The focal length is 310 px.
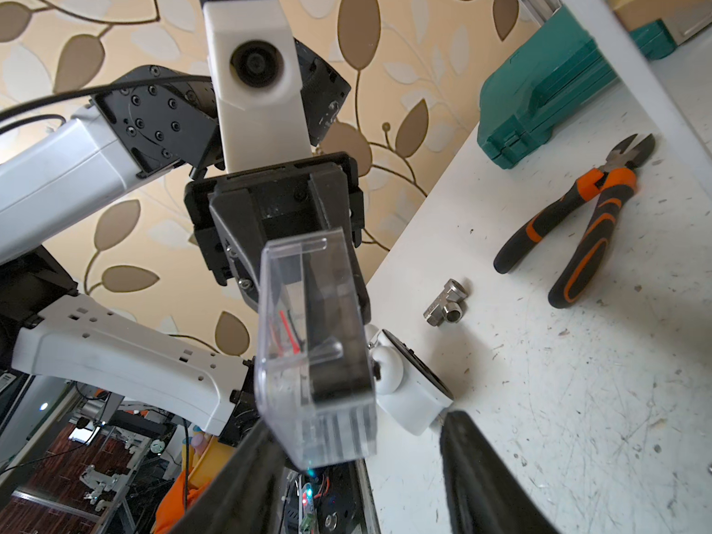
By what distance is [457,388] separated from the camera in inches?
11.32

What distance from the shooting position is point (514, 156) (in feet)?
1.288

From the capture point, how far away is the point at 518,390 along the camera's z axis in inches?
9.35

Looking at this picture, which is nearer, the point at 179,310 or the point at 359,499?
the point at 359,499

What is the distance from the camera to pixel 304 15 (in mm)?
558

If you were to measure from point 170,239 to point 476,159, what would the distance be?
23.36 inches

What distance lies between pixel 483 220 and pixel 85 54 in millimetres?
690

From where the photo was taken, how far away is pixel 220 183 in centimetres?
16.1

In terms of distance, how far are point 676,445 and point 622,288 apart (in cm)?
9.3

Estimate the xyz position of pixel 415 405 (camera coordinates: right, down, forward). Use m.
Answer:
(0.050, 0.107, 0.260)

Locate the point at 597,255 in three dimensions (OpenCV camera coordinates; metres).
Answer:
(0.178, -0.008, 0.227)

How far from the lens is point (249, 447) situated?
3.06 inches

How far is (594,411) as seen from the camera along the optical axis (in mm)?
190

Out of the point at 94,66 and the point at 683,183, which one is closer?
the point at 683,183

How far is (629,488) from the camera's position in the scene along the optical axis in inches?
6.35

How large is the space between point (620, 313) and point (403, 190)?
1.669 feet

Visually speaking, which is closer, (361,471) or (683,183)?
(683,183)
